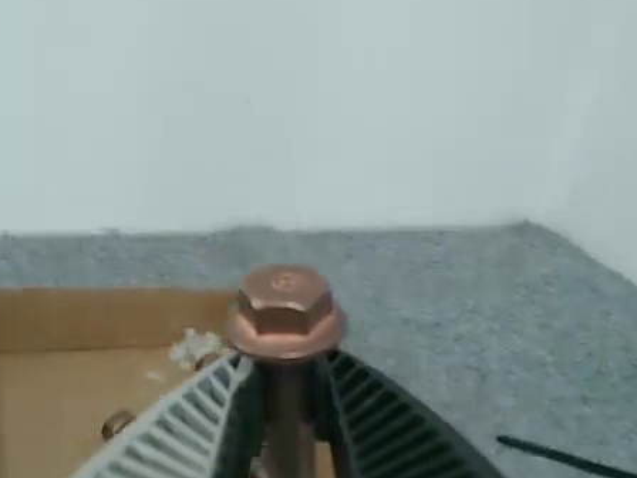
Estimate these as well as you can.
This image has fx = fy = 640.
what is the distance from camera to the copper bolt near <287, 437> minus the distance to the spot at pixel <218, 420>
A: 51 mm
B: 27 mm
B
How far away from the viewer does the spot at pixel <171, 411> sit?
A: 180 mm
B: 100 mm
B
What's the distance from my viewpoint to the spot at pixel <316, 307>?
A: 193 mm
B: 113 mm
B
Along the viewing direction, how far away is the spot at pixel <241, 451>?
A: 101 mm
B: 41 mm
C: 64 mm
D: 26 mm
A
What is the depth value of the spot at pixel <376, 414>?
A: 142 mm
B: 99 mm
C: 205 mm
B
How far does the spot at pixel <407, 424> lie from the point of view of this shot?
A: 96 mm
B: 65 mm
A
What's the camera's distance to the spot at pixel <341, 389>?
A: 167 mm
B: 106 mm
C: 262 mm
B
